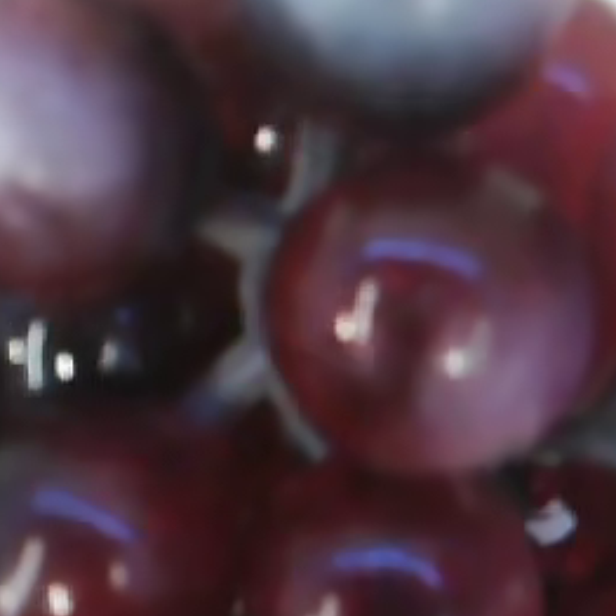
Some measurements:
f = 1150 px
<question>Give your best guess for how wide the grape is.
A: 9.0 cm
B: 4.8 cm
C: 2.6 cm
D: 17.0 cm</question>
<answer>C</answer>
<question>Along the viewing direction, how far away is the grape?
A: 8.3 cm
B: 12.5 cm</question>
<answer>A</answer>
